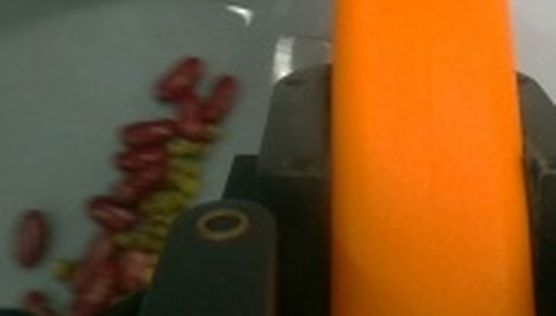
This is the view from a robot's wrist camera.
Check which of the surface at (50, 53) and the surface at (420, 293) is farther from the camera. The surface at (50, 53).
Let me check the distance from the surface at (454, 183) to the surface at (159, 10). I need it in cm. 15.3 cm.
How far back from the lens is the surface at (159, 10) (cm)? 20.8 cm.
How distant is the surface at (50, 53) from the surface at (144, 22) (cm)? 3.0 cm.
